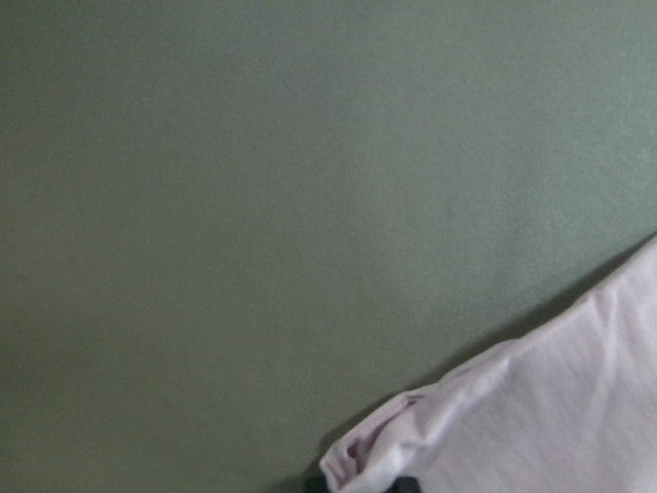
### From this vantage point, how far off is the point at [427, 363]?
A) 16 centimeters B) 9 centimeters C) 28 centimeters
A) 16 centimeters

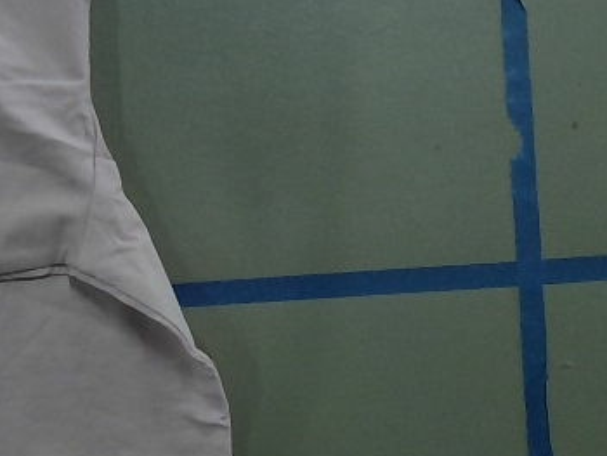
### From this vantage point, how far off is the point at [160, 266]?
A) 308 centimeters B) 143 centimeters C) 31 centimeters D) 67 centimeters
C) 31 centimeters

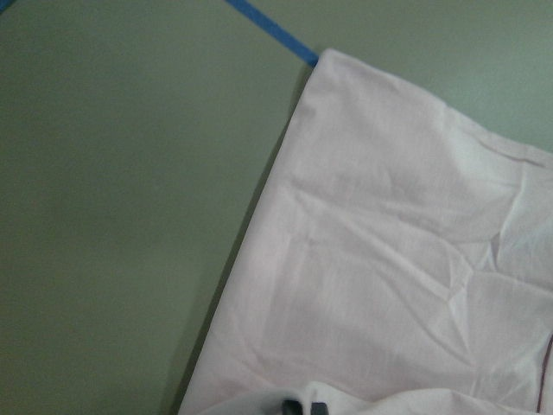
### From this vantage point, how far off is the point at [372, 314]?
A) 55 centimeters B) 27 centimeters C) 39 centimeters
B) 27 centimeters

